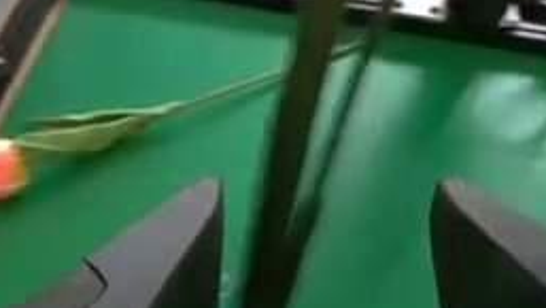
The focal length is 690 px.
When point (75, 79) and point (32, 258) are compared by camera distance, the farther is point (75, 79).
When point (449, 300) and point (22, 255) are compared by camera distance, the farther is point (22, 255).
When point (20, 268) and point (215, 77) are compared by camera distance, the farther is point (215, 77).
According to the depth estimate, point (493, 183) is 19.6 in from the camera.
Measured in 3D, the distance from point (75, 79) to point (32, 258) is 6.0 in.
